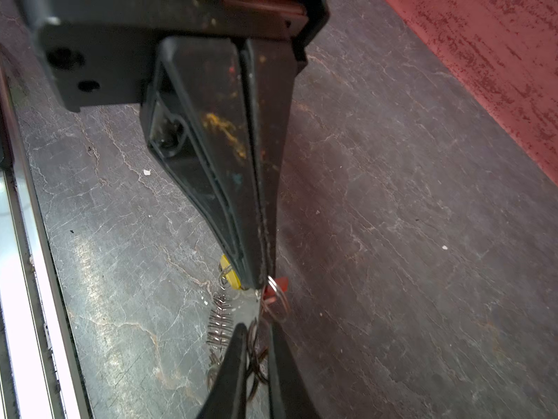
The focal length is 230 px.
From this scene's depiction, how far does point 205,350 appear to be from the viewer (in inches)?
8.86

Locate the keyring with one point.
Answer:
[220, 323]

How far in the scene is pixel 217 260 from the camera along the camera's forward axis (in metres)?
0.256

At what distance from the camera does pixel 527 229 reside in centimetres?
39.7

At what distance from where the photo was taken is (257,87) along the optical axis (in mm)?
78

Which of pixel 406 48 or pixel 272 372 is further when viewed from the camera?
pixel 406 48

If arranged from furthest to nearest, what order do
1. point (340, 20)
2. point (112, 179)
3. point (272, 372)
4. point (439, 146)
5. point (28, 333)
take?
point (340, 20), point (439, 146), point (112, 179), point (28, 333), point (272, 372)

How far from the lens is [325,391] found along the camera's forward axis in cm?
24.4

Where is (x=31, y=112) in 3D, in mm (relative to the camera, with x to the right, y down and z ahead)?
(-301, -110, 252)

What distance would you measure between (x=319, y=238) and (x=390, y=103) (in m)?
0.275

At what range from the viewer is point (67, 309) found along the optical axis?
20.3 cm

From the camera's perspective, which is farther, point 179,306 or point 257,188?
point 179,306

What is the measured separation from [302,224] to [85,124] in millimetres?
294

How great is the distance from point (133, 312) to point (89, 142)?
196 millimetres

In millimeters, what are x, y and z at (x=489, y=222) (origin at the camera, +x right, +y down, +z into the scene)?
(306, 17, 383)

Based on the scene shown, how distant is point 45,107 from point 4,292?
0.205 m

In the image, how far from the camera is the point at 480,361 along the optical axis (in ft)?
0.990

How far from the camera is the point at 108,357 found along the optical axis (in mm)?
202

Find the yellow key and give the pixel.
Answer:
[231,278]
